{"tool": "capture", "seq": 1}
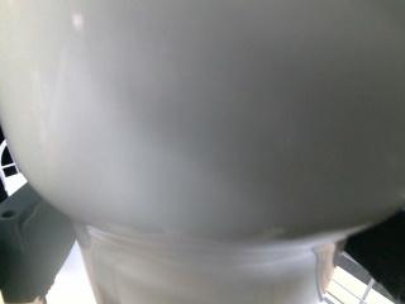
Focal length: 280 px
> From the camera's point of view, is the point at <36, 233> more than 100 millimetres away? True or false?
false
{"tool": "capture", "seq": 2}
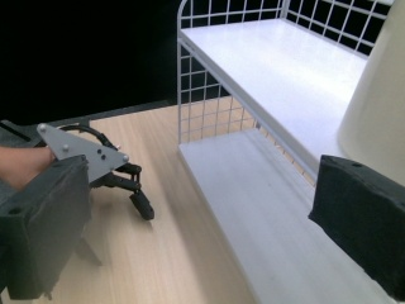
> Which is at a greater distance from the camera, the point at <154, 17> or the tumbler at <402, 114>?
the point at <154, 17>
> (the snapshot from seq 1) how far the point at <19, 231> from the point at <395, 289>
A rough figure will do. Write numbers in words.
ninety-three millimetres
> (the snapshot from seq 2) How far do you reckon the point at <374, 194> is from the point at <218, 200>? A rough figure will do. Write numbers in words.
three hundred twelve millimetres
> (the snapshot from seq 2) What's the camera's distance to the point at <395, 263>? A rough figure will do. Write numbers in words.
seventy-one millimetres
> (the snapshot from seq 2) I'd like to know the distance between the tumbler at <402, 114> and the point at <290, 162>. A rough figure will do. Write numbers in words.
three hundred twenty-four millimetres
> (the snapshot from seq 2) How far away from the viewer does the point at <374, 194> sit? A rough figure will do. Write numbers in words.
seventy-six millimetres
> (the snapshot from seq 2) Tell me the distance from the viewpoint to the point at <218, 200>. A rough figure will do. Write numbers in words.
three hundred eighty-three millimetres
